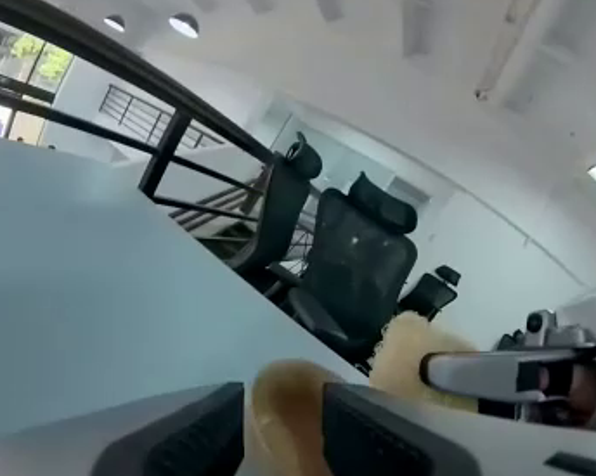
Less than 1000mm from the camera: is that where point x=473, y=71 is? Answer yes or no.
No
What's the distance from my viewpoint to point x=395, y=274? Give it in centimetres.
Around 101.9cm.
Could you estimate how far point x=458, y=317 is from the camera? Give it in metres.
3.069m or so.
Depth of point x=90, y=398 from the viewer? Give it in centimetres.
Estimated at 11.0cm.
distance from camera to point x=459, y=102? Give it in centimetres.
I'd estimate 307.2cm.
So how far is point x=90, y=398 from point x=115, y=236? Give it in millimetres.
It's about 220mm.
